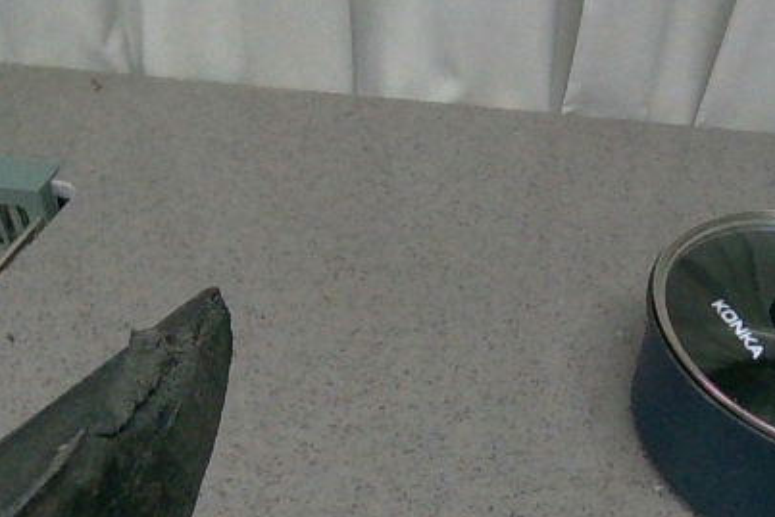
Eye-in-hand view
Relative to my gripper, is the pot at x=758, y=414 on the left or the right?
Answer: Right.
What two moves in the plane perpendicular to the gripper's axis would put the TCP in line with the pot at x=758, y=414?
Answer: Right: 113 mm, down: 187 mm.
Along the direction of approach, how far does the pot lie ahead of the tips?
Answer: Approx. 155 mm.
